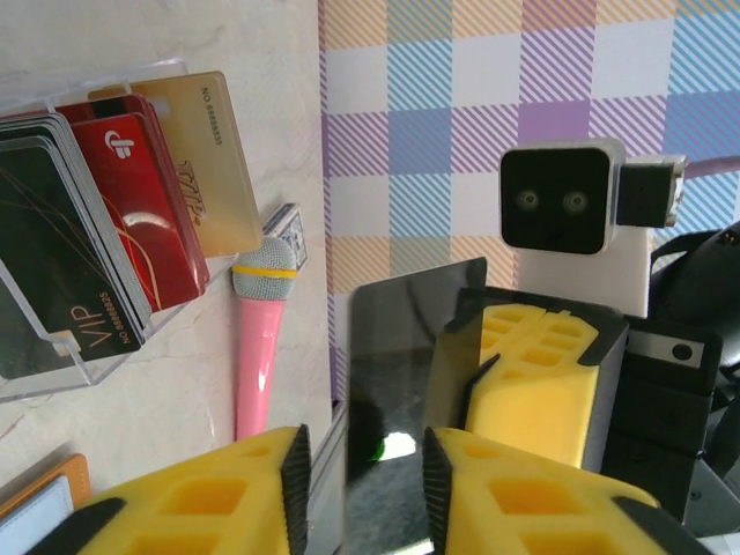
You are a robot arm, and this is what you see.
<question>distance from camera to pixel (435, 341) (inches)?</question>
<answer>4.0</answer>
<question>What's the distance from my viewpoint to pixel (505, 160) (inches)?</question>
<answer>7.1</answer>
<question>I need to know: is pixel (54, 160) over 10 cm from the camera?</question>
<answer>Yep</answer>
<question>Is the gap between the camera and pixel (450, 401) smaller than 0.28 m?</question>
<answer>Yep</answer>
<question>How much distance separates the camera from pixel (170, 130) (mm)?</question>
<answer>192</answer>
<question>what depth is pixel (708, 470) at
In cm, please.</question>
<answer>21.1</answer>
